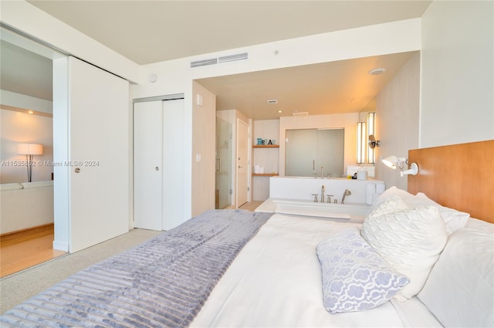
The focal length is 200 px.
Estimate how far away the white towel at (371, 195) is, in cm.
283.4
